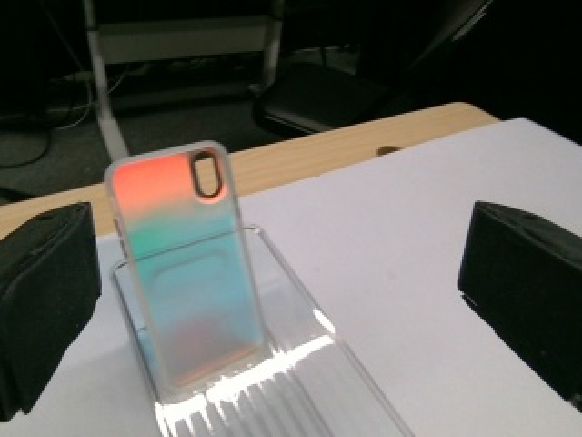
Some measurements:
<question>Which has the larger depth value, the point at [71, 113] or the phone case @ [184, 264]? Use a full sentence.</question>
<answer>In terms of distance to the camera, between the point at [71, 113] and the phone case @ [184, 264] the larger belongs to the point at [71, 113].</answer>
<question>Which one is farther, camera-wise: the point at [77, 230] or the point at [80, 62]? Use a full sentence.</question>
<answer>Between the point at [77, 230] and the point at [80, 62], the one lying at greater depth is the point at [80, 62].</answer>
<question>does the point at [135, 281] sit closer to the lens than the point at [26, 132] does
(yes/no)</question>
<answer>yes</answer>
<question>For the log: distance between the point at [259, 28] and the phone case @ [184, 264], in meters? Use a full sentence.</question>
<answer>The point at [259, 28] and the phone case @ [184, 264] are 1.651 m apart.</answer>
